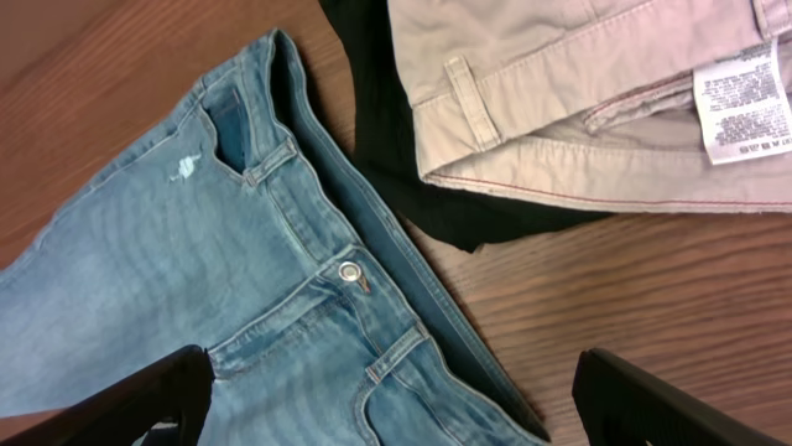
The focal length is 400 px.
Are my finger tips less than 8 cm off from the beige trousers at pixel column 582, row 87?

Nope

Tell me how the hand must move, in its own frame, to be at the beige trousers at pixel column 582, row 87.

Right by 9.7 cm; up by 4.8 cm; forward by 14.6 cm

